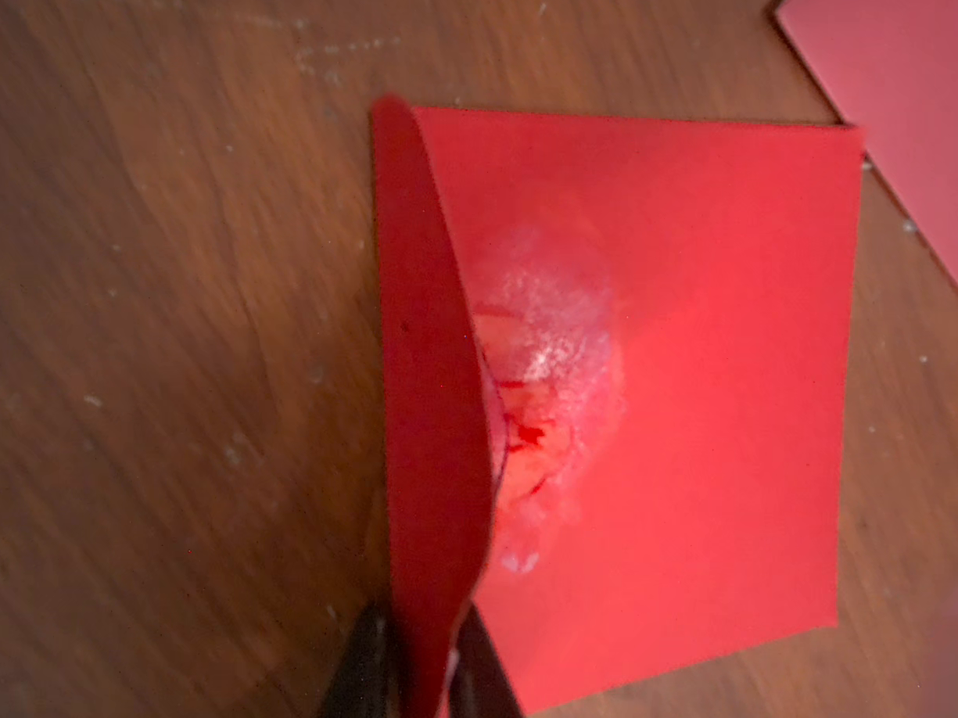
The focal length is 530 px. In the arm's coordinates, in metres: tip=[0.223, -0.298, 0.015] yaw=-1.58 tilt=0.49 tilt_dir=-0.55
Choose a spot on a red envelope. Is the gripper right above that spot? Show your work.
Red envelope: at (699, 364)
Going straight down, the gripper lands at: (423, 619)
Offset right in the image ≈ 0.062 m
Offset up in the image ≈ 0.041 m
Image right, in the arm's axes = (cos(yaw), sin(yaw)) = (cos(-1.58), sin(-1.58)) = (-0.009, -1.000)
Image up, in the arm's axes = (-sin(yaw), cos(yaw)) = (1.000, -0.009)
Move = offset right × image right + offset up × image up = 0.062 × (-0.009, -1.000) + 0.041 × (1.000, -0.009) = (0.040, -0.062) m
Goal = tip + move = (0.223, -0.298) + (0.040, -0.062) = (0.263, -0.360) m
Length of the move = √(0.040² + (-0.062)²) = 0.074 m
Lined up (within 0.02 m)? 0.074 ≥ 0.02, so no
